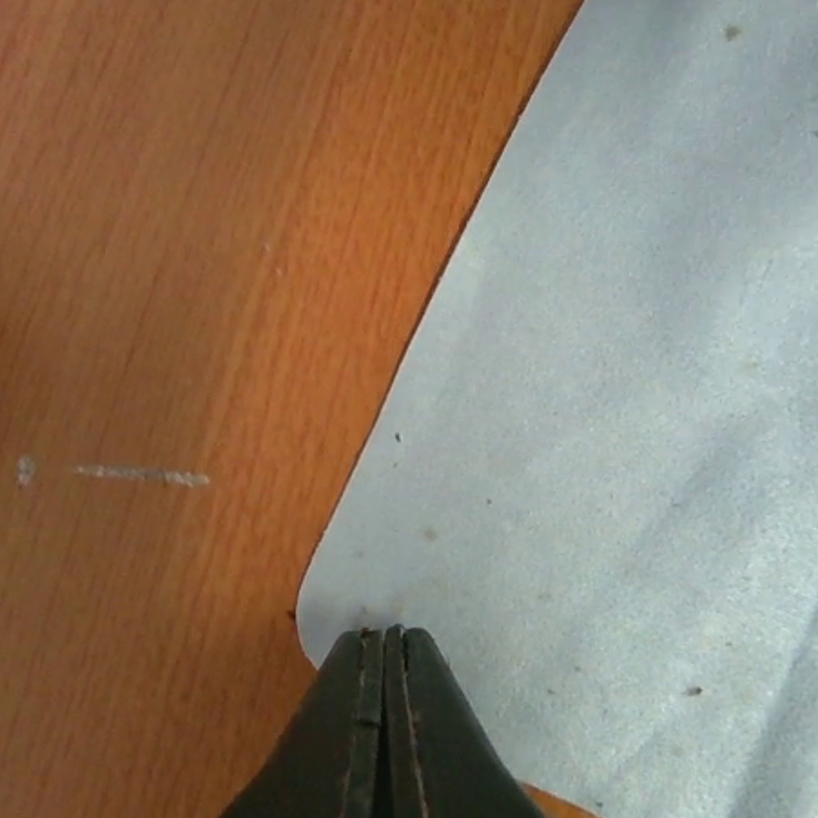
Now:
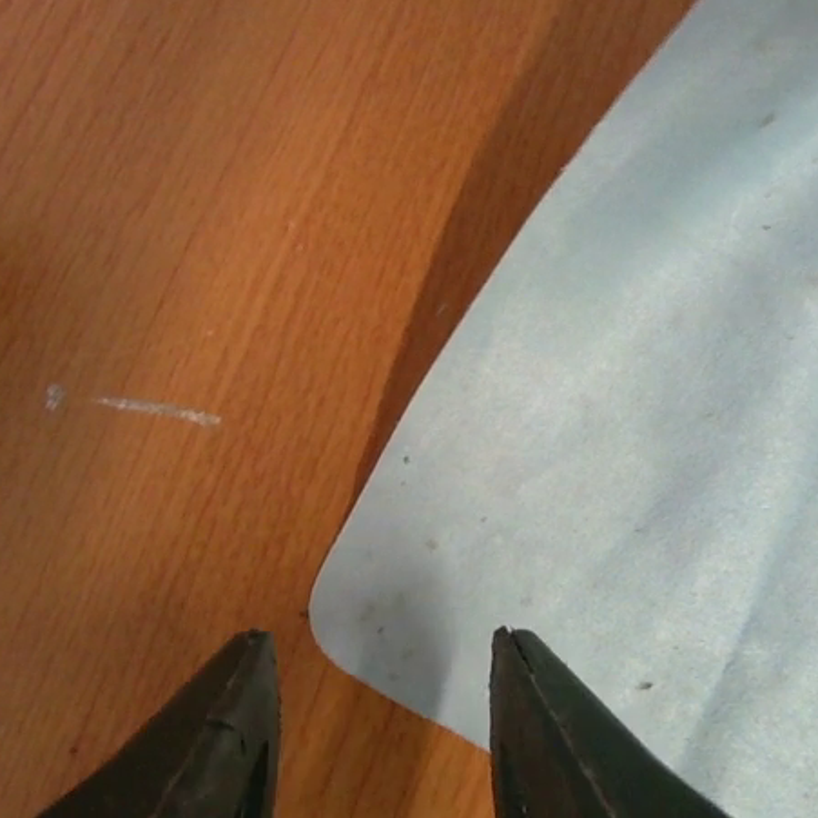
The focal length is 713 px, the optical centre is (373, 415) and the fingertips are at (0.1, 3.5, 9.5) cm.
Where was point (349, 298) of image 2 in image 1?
[340, 324]
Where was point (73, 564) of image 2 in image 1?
[63, 659]
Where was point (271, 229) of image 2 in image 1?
[245, 255]
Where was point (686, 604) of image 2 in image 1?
[739, 591]
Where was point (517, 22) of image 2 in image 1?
out of view
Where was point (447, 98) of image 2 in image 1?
[430, 78]
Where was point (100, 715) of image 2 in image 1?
out of view
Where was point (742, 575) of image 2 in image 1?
[806, 554]
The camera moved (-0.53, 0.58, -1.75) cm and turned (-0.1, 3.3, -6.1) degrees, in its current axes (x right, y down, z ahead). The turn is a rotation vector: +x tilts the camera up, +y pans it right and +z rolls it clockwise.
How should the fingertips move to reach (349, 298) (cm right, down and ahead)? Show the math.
Match in image 1: (340, 324)
Lens distortion: small
With the camera's turn undone = (340, 324) rotated by (0.1, -3.3, 6.1) degrees = (309, 317)
Shift in x = 309 − 349 = -40 px
Pixels from centre = 309 − 373 = -64 px
Depth = (focal length × move right − pixels from centre × move ahead) ÷ shift = (713 × (-0.53) − (-64) × (-1.75)) ÷ (-40) = (-377.89 − 112) ÷ (-40) = -489.89 ÷ (-40) = 12.2 cm
Right of the camera = (x − centre x) × depth ÷ focal length = (349 − 373) × 12.2 ÷ 713 = -0.4 cm
Down from the camera = (y − centre y) × depth ÷ focal length = (298 − 415) × 12.2 ÷ 713 = -2.0 cm
From the fingertips = (right, down, depth) − fingertips = (-0.4, -2.0, 12.2) − (0.1, 3.5, 9.5) = (-0.5, -5.5, 2.7) cm
Would the fingertips close on that exact spot? no
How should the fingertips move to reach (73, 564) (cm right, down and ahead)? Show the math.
Match in image 1: (63, 659)
Lens distortion: small
With the camera's turn undone = (63, 659) rotated by (0.1, -3.3, 6.1) degrees = (-12, 627)
Shift in x = -12 − 73 = -85 px
Pixels from centre = -12 − 373 = -385 px
Depth = (focal length × move right − pixels from centre × move ahead) ÷ shift = (713 × (-0.53) − (-385) × (-1.75)) ÷ (-85) = (-377.89 − 673.75) ÷ (-85) = -1051.64 ÷ (-85) = 12.4 cm
Right of the camera = (x − centre x) × depth ÷ focal length = (73 − 373) × 12.4 ÷ 713 = -5.2 cm
Down from the camera = (y − centre y) × depth ÷ focal length = (564 − 415) × 12.4 ÷ 713 = 2.6 cm
From the fingertips = (right, down, depth) − fingertips = (-5.2, 2.6, 12.4) − (0.1, 3.5, 9.5) = (-5.3, -0.9, 2.9) cm
Would the fingertips close on that exact spot? no
